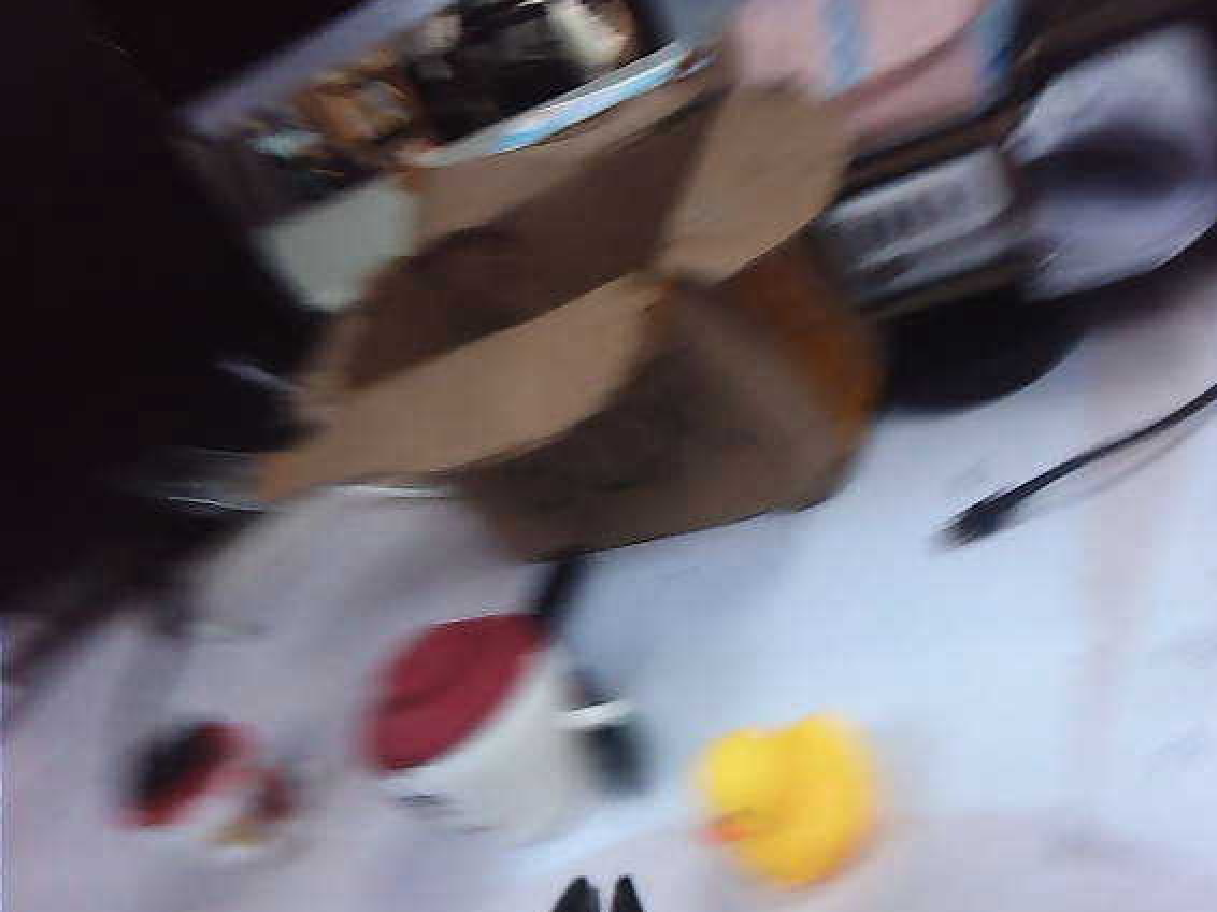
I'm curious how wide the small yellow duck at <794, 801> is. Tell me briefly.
Somewhere near 5.2 cm.
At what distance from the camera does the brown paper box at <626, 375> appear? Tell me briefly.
Looks like 32.3 cm.
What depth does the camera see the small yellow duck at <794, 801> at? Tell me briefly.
That's 26.3 cm.
